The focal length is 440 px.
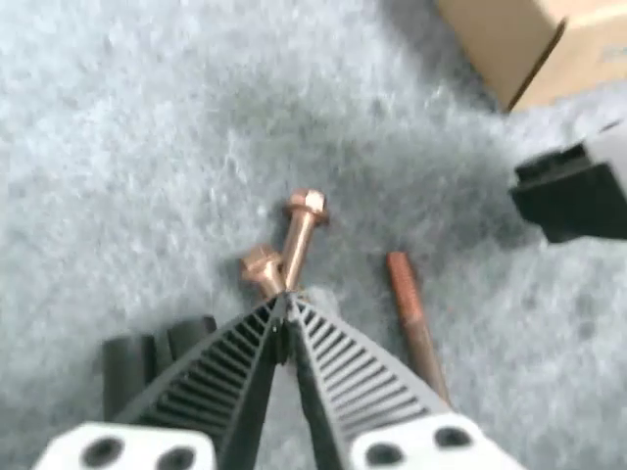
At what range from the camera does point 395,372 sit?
0.093 m

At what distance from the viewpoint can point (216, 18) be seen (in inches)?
8.88

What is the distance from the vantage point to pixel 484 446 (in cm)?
7.1

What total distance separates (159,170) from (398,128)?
108 mm

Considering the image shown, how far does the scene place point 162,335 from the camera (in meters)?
0.168

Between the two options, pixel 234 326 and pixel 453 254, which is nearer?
pixel 234 326

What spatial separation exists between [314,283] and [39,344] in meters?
0.106

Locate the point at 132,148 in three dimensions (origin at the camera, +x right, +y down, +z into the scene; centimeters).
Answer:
(-8.1, -3.9, 19.8)

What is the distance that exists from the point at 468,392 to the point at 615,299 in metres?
0.070

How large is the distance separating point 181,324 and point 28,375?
6.2 cm

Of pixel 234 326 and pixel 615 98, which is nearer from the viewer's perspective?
pixel 234 326

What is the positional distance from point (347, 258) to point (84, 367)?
0.350 ft

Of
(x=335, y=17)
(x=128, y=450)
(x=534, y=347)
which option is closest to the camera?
(x=128, y=450)

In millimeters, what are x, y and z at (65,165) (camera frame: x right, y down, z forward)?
(-109, -31, 195)

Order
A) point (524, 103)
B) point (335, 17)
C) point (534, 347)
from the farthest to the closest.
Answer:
point (335, 17)
point (524, 103)
point (534, 347)

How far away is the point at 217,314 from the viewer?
17.0 cm

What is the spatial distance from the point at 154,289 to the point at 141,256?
0.61 inches

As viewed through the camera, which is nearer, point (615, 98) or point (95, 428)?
point (95, 428)

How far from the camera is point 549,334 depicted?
6.59 inches

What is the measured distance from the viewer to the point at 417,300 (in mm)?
166

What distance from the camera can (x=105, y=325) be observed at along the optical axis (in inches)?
6.67

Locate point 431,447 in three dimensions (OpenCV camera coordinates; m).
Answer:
(0.019, 0.034, 0.071)

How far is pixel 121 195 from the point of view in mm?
190
